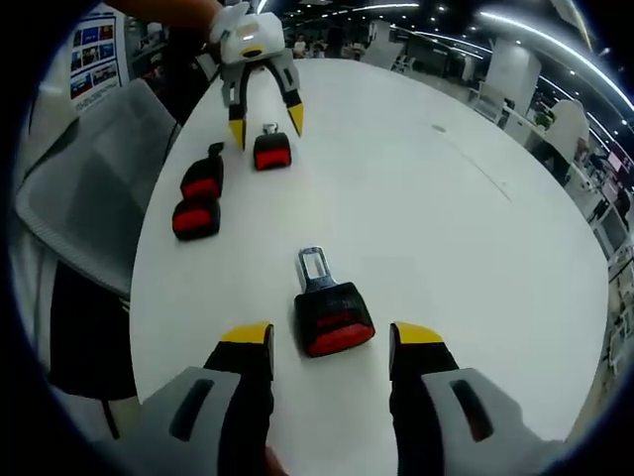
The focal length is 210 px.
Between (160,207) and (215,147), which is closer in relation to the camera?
(160,207)

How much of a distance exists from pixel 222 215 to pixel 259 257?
76mm

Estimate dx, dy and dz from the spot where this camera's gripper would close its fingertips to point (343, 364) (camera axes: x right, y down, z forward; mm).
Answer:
(12, 34, 14)

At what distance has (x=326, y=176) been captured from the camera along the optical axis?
278 mm

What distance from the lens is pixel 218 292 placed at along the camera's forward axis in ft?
0.549

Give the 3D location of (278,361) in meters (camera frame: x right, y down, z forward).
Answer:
(-0.033, 0.093, 0.137)

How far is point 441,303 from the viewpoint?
173 millimetres

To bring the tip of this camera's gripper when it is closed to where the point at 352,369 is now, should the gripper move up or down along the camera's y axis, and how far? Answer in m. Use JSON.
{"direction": "down", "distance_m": 0.038}

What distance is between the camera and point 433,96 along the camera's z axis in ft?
2.000

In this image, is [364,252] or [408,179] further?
[408,179]

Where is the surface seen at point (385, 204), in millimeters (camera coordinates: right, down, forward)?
(78, -42, 251)

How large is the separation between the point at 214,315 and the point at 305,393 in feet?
0.320

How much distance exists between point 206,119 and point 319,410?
578 millimetres

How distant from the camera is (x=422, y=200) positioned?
0.865 ft

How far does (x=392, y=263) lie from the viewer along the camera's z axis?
0.199m

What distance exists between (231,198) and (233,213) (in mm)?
28

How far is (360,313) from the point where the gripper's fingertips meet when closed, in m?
0.026

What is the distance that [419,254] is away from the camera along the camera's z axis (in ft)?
0.679

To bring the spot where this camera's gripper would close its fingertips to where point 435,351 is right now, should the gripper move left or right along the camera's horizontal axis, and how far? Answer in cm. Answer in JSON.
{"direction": "right", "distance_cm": 4.5}

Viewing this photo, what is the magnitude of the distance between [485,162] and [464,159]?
7.5 centimetres

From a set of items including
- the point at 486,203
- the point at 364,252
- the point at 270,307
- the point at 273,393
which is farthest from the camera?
the point at 486,203

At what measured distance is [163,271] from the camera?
0.564ft

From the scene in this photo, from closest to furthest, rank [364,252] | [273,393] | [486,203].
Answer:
[273,393] < [364,252] < [486,203]

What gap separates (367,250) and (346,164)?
0.154 meters

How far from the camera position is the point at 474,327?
156mm

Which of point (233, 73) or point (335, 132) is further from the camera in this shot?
point (335, 132)

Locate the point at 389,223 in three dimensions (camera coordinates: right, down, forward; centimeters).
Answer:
(7.7, -1.7, 23.1)
